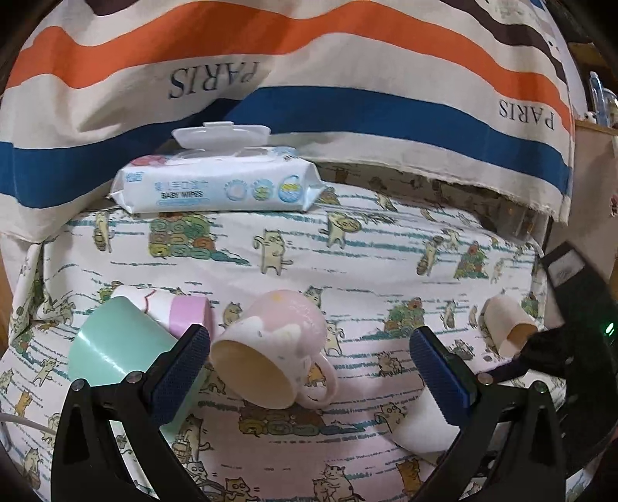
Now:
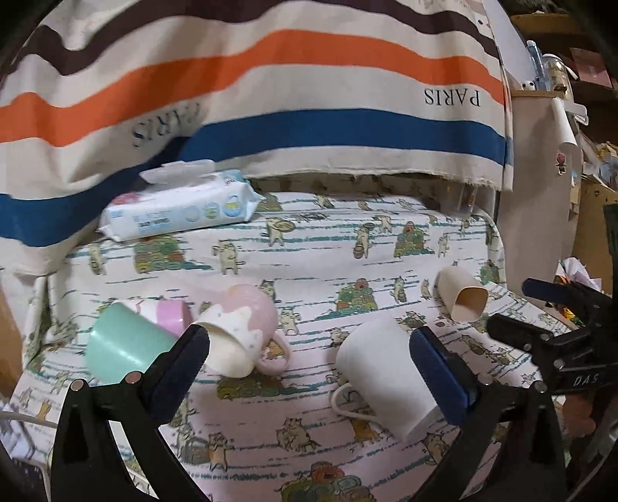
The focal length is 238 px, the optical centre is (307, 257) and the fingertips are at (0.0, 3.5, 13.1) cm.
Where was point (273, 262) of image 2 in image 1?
[327, 266]
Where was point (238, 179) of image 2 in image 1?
[299, 157]
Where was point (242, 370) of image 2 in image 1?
[272, 397]
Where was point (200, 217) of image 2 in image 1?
[245, 196]
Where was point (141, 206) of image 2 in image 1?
[168, 171]
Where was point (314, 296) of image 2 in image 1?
[363, 311]
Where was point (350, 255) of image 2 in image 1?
[412, 270]
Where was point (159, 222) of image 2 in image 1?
[188, 195]
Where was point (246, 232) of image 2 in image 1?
[301, 224]
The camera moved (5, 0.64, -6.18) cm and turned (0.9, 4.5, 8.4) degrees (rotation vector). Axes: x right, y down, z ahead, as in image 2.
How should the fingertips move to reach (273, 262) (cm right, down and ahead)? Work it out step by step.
Match in image 1: (327, 266)
Lens distortion: small
Corrected for the turn = (327, 266) rotated by (-0.9, -4.5, -8.4) degrees = (310, 268)
Disparity in x = 310 - 273 = 37 px
Pixels from centre = 310 - 307 = 3 px
Depth = (focal length · move right - pixels from centre · move ahead) / disparity = (238 · 5 - 3 · (-6.18)) / 37 = (1190 - (-18.54)) / 37 = 1208.54 / 37 = 32.7 cm
Right of the camera = (x - centre x) · depth / focal length = (273 - 307) · 32.7 / 238 = -4.7 cm
Down from the camera = (y - centre y) · depth / focal length = (262 - 257) · 32.7 / 238 = 0.7 cm
Offset = (right, down, depth) - fingertips = (-4.7, 0.7, 32.7) - (0.0, 3.5, 13.1) = (-4.7, -2.8, 19.6) cm
Between the fingers? no
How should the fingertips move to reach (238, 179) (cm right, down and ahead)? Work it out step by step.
Match in image 1: (299, 157)
Lens distortion: too large to triangulate
Depth by eye ≈ 29.0 cm
Right of the camera ≈ -9.0 cm
Down from the camera ≈ -10.2 cm
Offset = (right, down, depth) - fingertips = (-9.0, -10.2, 29.0) - (0.0, 3.5, 13.1) = (-9.0, -13.7, 15.9) cm
Between the fingers? no
